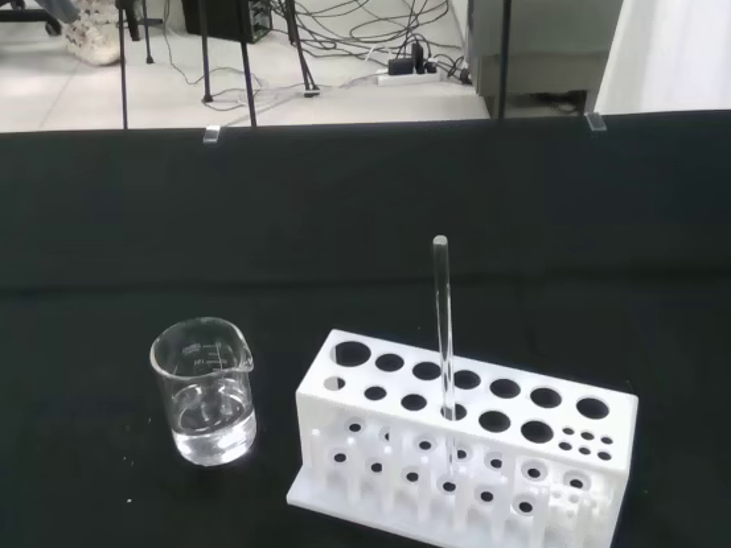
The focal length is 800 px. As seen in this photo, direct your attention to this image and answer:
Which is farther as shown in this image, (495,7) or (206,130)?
(495,7)

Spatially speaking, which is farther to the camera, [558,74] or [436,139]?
[558,74]

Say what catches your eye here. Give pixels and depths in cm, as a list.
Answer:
- rod [444,334]: 47.5 cm
- rack [461,454]: 56.7 cm

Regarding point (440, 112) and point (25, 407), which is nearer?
point (25, 407)

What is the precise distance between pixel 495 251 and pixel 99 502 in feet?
1.471

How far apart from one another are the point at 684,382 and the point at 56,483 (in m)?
0.511

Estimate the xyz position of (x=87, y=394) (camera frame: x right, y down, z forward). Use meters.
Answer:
(-0.234, 0.102, 0.689)

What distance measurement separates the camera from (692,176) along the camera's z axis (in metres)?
0.941

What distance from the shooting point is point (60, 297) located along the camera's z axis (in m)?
0.793

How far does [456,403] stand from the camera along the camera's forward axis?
551 millimetres

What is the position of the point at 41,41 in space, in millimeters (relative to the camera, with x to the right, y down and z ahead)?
(-1245, -896, 3178)

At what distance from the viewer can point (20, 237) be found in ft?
2.878

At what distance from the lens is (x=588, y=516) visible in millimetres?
514

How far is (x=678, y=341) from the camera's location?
2.368 ft

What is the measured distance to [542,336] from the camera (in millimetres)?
731

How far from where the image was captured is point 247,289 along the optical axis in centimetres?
79.5

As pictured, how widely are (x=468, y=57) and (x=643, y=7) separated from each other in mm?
747

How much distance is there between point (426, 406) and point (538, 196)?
0.435 meters
